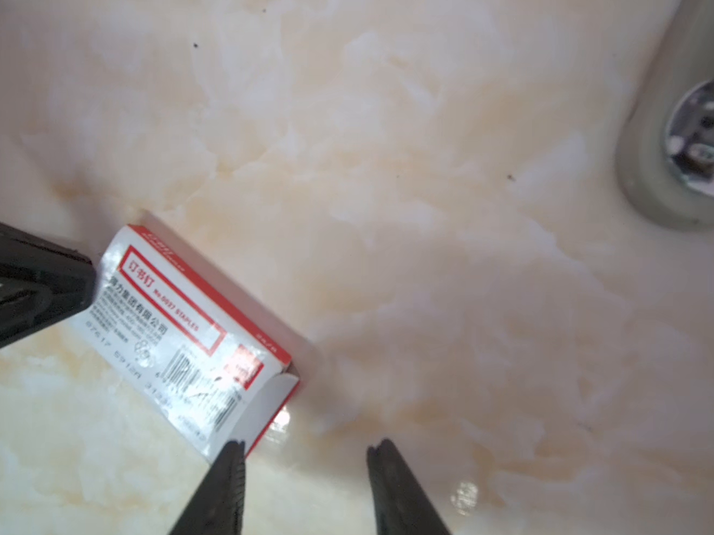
Report the depth value at the spot at pixel (340, 327). Tell me briefly.
Answer: It's about 4.7in away.
Can you tell how far the spot at pixel (473, 66) is from the camera? Tell me briefly.
Answer: Its depth is about 4.5in.
Say which is more distant from the camera: the spot at pixel (22, 279) or the spot at pixel (620, 383). Tell me briefly.
Answer: That would be the spot at pixel (620, 383).
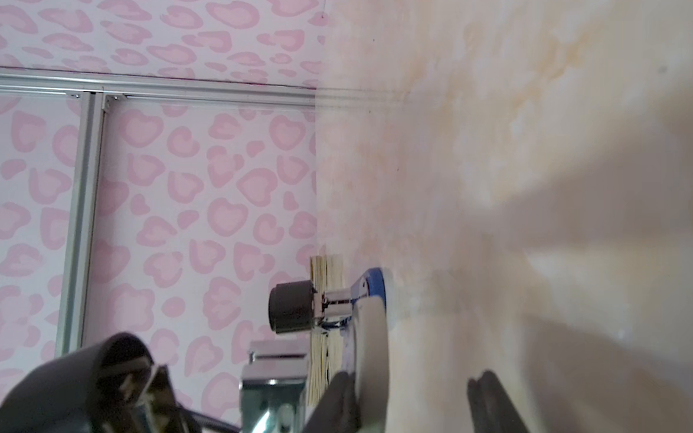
Report the depth value at the spot at pixel (1, 287). Tell me briefly.
Answer: It's about 30.2in away.
Can you tell how far the spot at pixel (192, 214) is from the camera? Tell me briefly.
Answer: Its depth is about 32.1in.
Say which is more distant from the camera: the spot at pixel (79, 390) or the spot at pixel (42, 137). Tell me briefly.
Answer: That would be the spot at pixel (42, 137).
